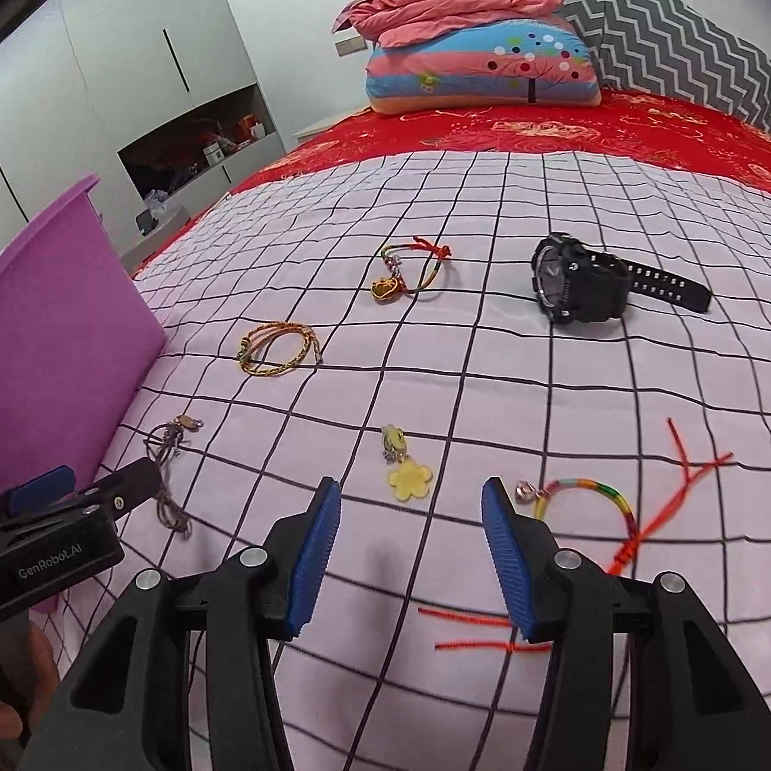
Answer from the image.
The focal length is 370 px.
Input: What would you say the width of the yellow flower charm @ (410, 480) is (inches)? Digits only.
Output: 0.8
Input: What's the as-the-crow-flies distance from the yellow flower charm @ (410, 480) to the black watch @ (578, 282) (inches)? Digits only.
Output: 5.5
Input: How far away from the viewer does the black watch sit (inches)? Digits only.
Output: 7.0
